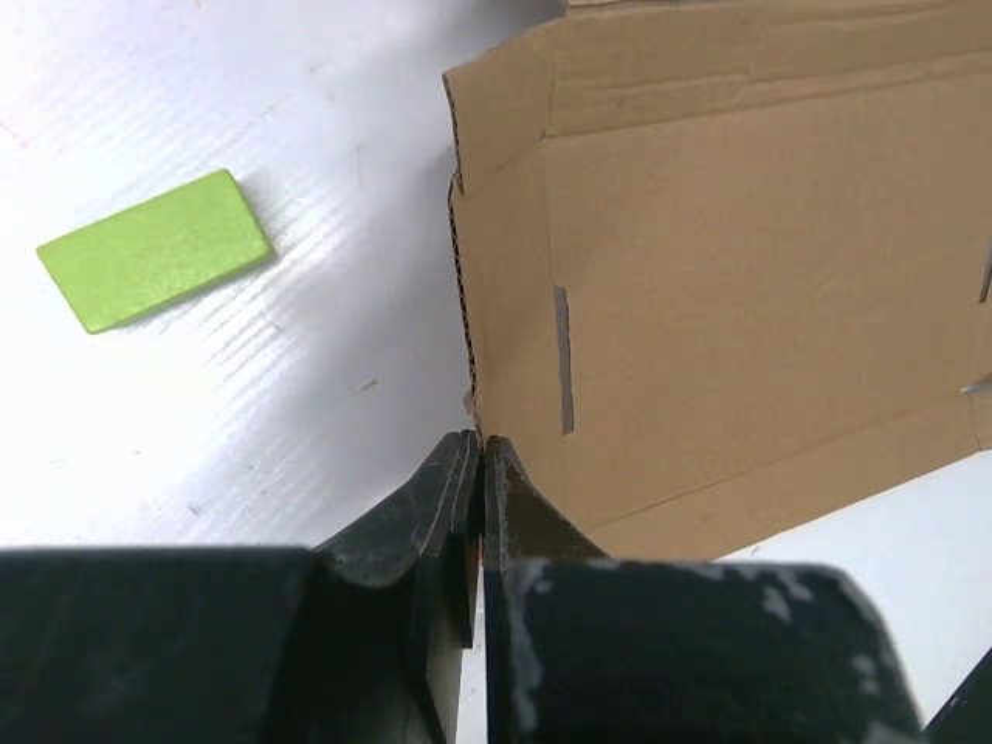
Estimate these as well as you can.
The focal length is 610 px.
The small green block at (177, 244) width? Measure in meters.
0.025

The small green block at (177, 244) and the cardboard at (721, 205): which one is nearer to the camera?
small green block

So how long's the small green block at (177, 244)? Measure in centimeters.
4.9

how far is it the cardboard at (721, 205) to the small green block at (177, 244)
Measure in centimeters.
16.5

